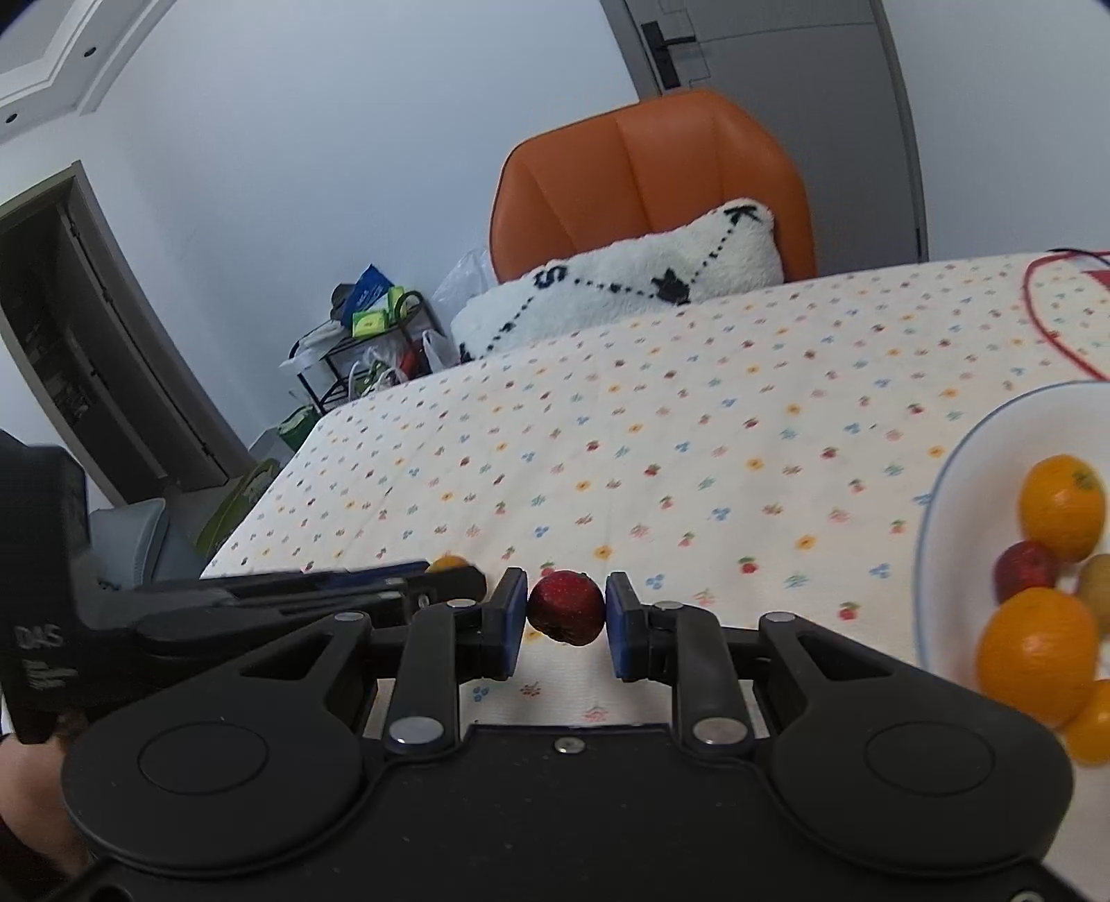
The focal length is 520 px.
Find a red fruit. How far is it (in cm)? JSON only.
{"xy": [564, 602], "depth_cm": 12.3}
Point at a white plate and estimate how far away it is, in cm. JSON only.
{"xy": [969, 527], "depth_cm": 13.2}
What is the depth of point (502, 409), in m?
0.361
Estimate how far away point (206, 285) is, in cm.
195.6
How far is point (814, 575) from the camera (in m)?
0.175
